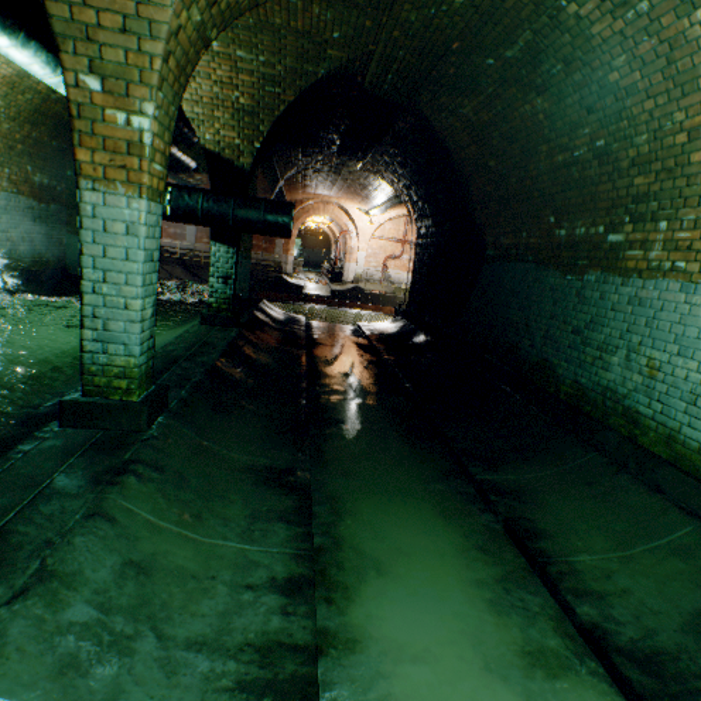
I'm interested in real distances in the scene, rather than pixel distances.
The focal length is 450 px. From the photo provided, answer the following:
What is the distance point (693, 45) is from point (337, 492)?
469 cm

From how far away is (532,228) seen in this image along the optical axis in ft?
22.0

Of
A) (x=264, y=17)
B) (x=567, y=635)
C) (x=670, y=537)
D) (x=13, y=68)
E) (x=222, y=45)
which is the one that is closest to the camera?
(x=567, y=635)

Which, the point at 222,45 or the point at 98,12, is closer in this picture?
the point at 98,12

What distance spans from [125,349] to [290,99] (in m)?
5.34

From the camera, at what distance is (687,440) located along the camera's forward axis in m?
3.73

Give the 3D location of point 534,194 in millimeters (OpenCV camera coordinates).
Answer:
(2713, -2274, 6539)

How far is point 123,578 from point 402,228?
27486 mm

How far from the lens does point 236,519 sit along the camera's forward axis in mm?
3220

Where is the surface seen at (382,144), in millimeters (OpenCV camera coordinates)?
(805, -4996, 11110)

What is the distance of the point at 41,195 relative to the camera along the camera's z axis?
1112cm

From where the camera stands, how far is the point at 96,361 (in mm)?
3640

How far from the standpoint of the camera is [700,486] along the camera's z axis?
3452 millimetres

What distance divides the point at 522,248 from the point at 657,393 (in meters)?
3.52

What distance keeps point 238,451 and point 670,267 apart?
4.37 m

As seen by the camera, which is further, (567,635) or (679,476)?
(679,476)

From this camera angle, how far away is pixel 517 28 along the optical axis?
485cm

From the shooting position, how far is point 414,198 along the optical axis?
12.8 metres

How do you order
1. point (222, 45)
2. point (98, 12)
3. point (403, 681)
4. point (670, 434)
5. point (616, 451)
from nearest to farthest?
point (403, 681)
point (98, 12)
point (670, 434)
point (616, 451)
point (222, 45)

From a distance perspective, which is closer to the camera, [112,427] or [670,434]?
[112,427]

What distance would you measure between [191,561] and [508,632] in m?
1.96

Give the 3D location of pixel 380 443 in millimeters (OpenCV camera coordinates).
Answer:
(372, 1105, 5322)

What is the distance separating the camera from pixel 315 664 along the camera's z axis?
220 cm
